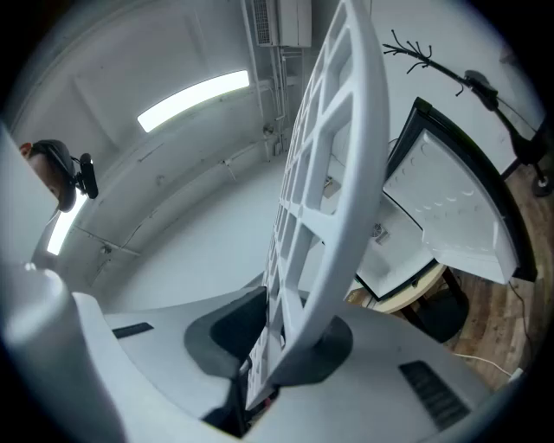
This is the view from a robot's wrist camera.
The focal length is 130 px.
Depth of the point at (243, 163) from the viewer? ~87.1 inches
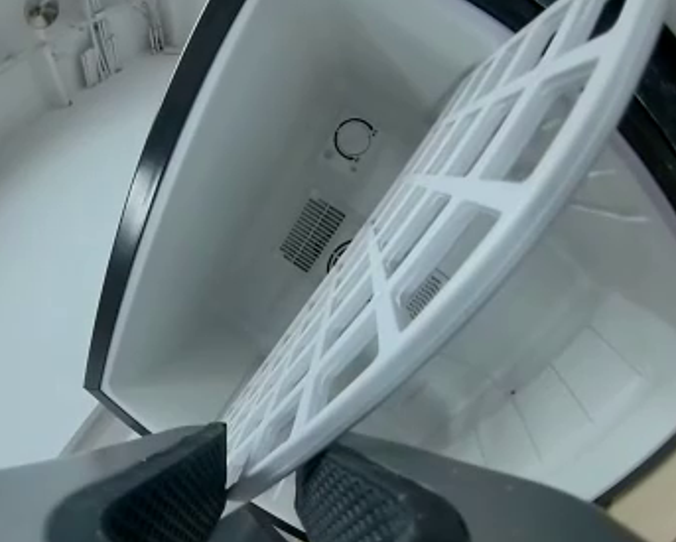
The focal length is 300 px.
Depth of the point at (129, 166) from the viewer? ~50.4 inches
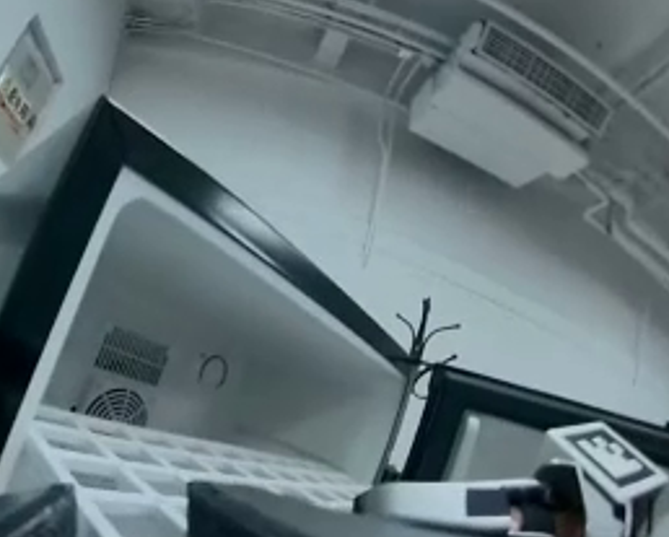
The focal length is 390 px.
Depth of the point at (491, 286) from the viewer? ~104.3 inches
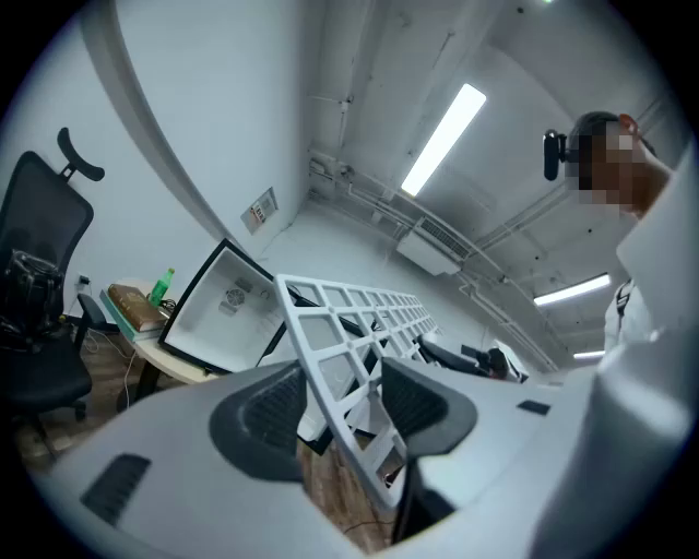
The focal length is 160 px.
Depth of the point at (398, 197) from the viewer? ~90.2 inches
